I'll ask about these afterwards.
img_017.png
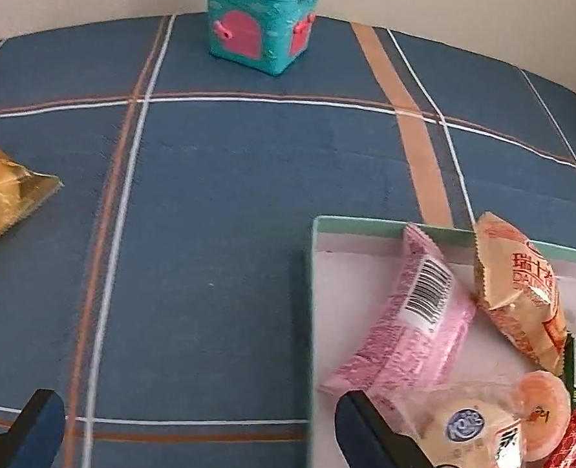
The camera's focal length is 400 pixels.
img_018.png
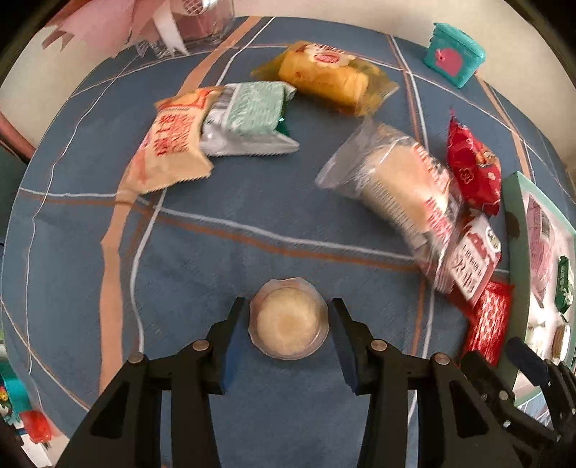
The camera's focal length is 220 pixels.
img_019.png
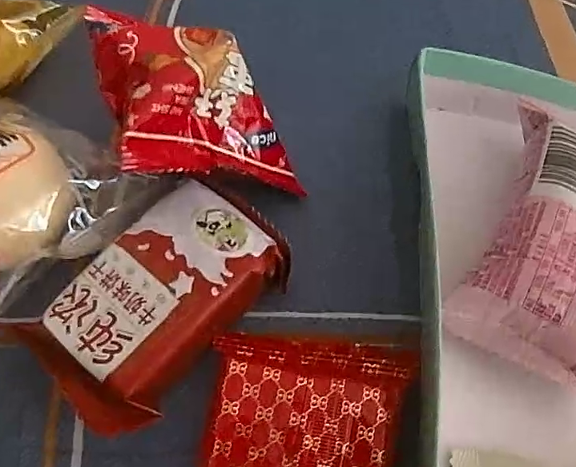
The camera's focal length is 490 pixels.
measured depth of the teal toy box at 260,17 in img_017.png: 27.4 cm
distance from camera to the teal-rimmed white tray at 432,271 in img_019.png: 13.6 cm
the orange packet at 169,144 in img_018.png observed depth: 10.8 cm
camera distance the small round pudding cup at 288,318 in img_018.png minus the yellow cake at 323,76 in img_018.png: -2.8 cm
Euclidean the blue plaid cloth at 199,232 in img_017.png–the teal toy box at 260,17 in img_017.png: 17.8 cm
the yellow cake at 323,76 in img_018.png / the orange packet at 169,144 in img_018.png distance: 11.8 cm
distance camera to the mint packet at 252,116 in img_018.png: 12.5 cm
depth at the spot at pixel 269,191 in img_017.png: 24.4 cm
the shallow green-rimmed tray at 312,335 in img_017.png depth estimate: 17.3 cm
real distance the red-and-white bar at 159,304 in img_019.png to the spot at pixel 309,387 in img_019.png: 4.7 cm
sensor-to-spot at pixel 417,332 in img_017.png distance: 17.2 cm
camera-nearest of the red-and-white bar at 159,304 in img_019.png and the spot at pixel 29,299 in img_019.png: The red-and-white bar at 159,304 in img_019.png
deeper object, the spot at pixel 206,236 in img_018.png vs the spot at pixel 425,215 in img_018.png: The spot at pixel 206,236 in img_018.png
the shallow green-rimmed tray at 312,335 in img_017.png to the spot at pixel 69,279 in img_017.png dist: 13.5 cm
